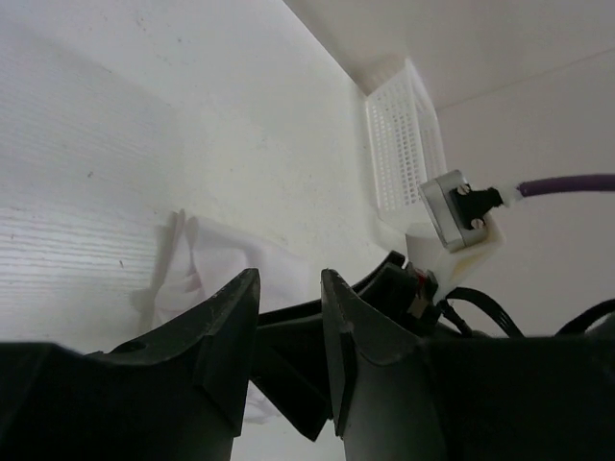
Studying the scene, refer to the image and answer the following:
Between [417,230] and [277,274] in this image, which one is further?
[417,230]

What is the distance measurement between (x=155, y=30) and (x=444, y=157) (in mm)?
730

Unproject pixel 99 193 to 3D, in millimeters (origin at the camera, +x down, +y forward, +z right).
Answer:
(-29, 258, -140)

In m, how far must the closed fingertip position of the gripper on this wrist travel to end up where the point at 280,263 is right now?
0.275

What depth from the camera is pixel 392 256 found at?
240 mm

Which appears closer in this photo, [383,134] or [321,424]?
[321,424]

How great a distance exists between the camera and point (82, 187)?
24.9 cm

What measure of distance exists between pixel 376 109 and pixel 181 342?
754 mm

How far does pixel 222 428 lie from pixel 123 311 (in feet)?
0.649

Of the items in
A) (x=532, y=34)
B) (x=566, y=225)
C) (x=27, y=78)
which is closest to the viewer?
(x=27, y=78)

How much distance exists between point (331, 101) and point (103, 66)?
1.368ft

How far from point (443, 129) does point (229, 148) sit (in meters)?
0.687

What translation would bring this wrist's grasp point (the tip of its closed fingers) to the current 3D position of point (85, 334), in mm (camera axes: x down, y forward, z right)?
(46, 84, -131)

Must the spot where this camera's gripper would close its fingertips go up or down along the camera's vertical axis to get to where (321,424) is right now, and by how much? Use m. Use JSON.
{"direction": "down", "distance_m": 0.085}

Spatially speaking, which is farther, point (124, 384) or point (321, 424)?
point (321, 424)

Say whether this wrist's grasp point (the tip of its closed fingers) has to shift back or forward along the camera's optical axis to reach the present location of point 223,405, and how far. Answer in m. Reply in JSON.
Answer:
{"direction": "back", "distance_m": 0.059}

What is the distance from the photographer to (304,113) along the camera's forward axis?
1.766 feet

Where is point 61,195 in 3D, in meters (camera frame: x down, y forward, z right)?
(-0.026, 0.237, -0.152)

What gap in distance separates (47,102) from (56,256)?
0.332 feet

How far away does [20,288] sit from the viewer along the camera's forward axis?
209 mm

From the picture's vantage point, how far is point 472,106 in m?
0.869

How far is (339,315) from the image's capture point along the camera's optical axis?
95 mm

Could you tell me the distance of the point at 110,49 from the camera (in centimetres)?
28.7

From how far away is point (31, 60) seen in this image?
0.776 feet

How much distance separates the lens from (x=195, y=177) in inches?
13.29

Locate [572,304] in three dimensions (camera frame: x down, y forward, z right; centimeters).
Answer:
(13.1, 70.4, 51.6)

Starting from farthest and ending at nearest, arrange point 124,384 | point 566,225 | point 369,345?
point 566,225 → point 369,345 → point 124,384
